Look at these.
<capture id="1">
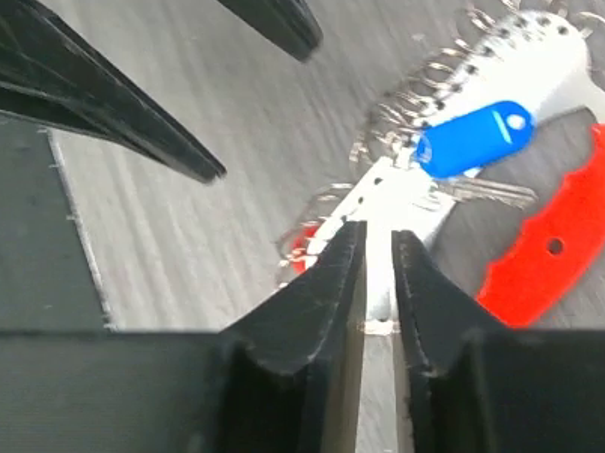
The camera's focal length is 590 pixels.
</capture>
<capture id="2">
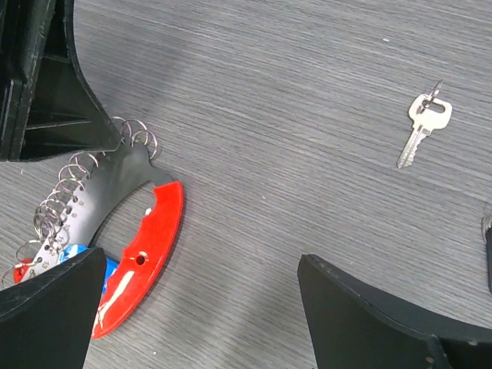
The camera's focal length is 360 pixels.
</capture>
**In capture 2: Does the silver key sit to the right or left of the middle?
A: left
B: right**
B

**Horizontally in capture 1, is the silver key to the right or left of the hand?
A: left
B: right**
B

